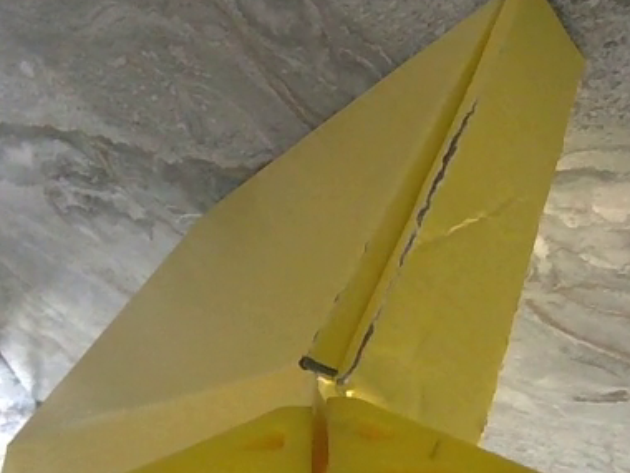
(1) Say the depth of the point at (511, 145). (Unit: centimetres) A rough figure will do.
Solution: Roughly 15 cm.
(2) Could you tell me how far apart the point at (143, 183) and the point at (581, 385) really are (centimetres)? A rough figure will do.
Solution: Just about 24 cm.
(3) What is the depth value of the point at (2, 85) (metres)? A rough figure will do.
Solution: I'd say 0.38 m.
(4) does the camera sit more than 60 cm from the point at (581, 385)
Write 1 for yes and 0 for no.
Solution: 0
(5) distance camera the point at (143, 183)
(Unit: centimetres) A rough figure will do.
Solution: Around 35 cm.
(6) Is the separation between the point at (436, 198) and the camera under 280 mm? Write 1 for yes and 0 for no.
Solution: 1
